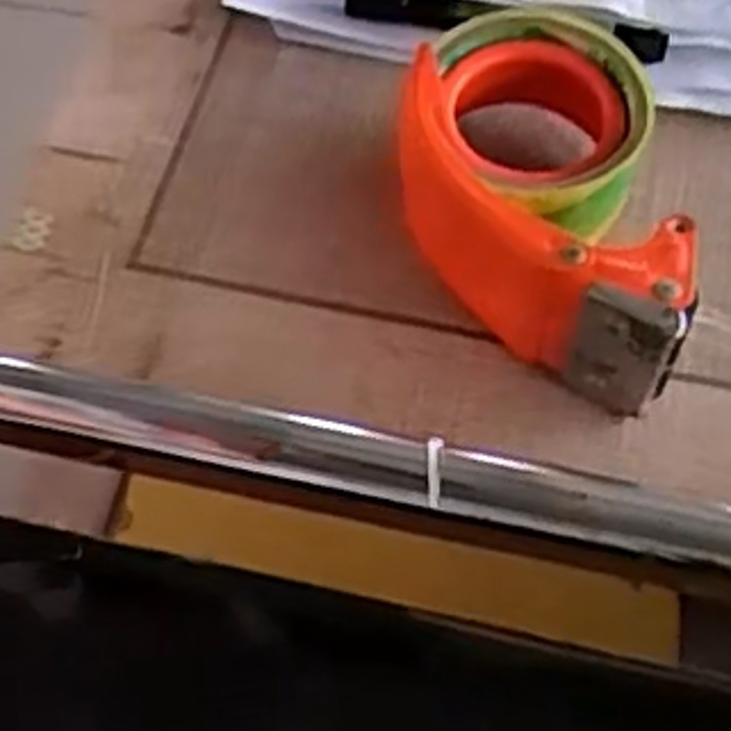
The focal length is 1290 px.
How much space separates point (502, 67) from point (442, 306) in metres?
0.10

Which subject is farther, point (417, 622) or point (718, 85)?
point (718, 85)

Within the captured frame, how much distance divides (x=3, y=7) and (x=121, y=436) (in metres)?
1.60

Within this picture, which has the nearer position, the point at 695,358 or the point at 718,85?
the point at 695,358

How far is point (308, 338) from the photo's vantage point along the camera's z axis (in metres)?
0.49

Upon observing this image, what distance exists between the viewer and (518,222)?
1.461 ft

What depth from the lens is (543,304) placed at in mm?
454

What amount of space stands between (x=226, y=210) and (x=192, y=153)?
0.115 feet

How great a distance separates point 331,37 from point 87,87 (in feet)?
0.36

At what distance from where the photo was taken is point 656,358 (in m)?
0.44

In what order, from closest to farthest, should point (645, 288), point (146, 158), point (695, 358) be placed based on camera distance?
point (645, 288)
point (695, 358)
point (146, 158)

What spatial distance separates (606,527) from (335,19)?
27.7cm

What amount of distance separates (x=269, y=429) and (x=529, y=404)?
10.8 cm

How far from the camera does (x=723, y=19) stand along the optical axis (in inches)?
22.79

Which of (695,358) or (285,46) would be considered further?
(285,46)

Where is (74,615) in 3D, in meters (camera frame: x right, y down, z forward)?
(-0.108, 0.093, 0.465)

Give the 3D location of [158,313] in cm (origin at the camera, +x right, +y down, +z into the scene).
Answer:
(-8.0, -2.0, 49.1)

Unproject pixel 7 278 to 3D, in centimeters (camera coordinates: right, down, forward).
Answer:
(-14.1, -3.4, 50.1)

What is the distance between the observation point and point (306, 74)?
22.33 inches

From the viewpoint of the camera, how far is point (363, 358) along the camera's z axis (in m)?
0.49

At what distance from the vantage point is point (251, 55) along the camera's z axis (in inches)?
22.35

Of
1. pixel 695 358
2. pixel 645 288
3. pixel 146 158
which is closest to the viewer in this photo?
pixel 645 288

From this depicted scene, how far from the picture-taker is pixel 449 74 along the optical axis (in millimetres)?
513
